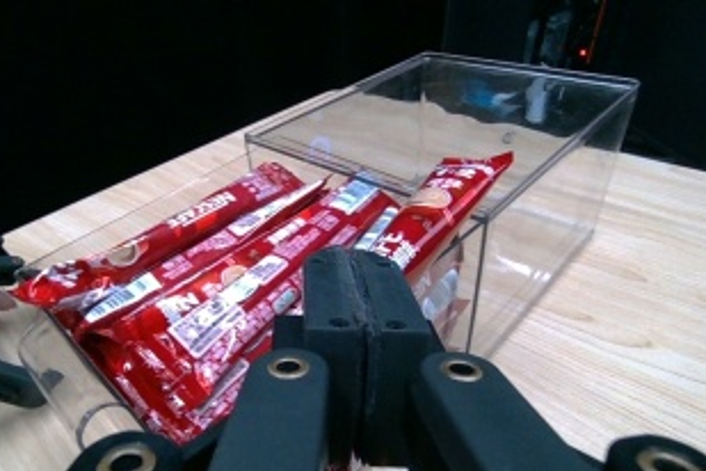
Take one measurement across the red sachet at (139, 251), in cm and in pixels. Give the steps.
True size: about 14.3 cm
Endpoints: (36, 303), (293, 174)
Size in the image = sqrt((293 - 36)^2 + (303 - 174)^2) = 288 px
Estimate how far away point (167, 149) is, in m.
1.106
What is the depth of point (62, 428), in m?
0.277
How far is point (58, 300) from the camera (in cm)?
19.8
